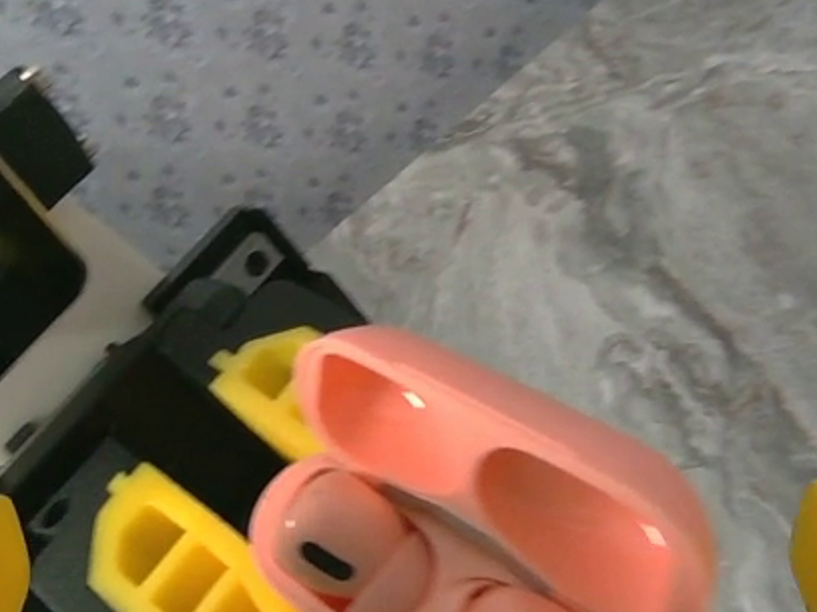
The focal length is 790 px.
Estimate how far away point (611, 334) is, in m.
0.51
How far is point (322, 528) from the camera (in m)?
0.10
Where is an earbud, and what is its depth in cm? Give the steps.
Position in the image: (346, 542)
Edges: (291, 502), (420, 597)
Span in the image = sqrt((420 - 291)^2 + (597 - 502)^2) = 160 px
Physical span ≈ 2.0 cm
Depth = focal length * physical span / span in the image = 790 * 2.0 / 160 = 9.9 cm
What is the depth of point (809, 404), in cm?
41.2
